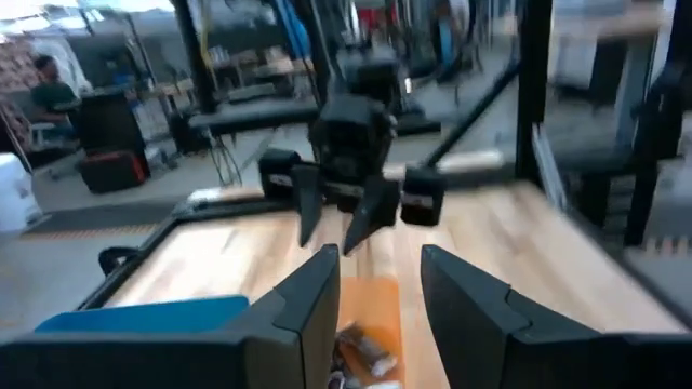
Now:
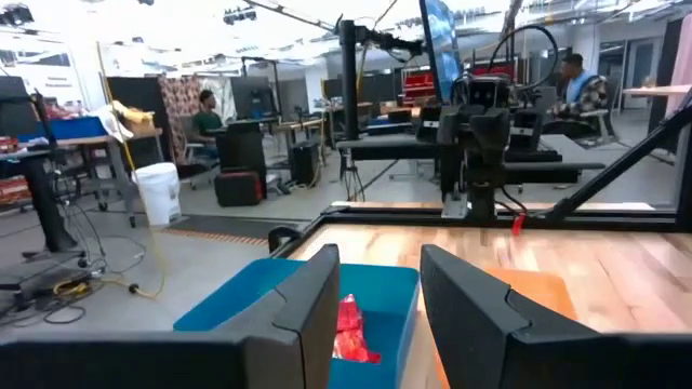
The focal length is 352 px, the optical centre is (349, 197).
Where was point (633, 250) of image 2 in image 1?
[480, 209]
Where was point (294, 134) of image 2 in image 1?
[172, 98]
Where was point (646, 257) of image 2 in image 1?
[490, 216]
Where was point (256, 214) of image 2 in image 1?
[142, 197]
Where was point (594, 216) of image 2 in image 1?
[450, 176]
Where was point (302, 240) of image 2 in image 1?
[143, 257]
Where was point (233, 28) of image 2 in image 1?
out of view
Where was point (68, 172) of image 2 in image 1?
out of view
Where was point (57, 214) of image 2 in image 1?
out of view
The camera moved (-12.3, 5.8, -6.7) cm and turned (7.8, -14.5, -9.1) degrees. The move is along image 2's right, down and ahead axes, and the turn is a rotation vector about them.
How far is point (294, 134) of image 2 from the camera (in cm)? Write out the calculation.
In image 1: (172, 98)
Lens distortion: small
With the camera's turn undone = (172, 98) rotated by (-7.8, 14.5, 9.1) degrees = (288, 137)
Shift in x = 288 - 294 = -6 px, too small to triangulate
Depth ~ 519.3 cm
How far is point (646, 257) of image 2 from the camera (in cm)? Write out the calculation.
In image 1: (490, 216)
Lens distortion: small
With the camera's turn undone = (490, 216) rotated by (-7.8, 14.5, 9.1) degrees = (602, 306)
Shift in y = 306 - 257 = 49 px
Pixels from centre = 306 - 197 = 109 px
Depth = (focal length * move down - pixels from centre * move ahead) / shift = (352 * 5.8 - 109 * (-6.7)) / 49 = (2041.6 - (-730.3)) / 49 = 2771.9 / 49 = 56.6 cm
